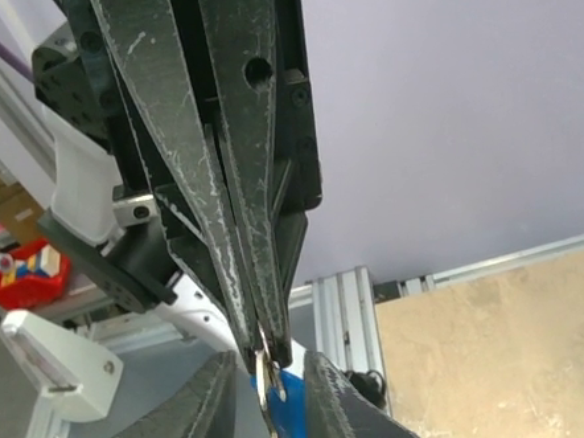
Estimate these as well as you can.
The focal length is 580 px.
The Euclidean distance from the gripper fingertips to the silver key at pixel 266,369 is 0.7 centimeters.
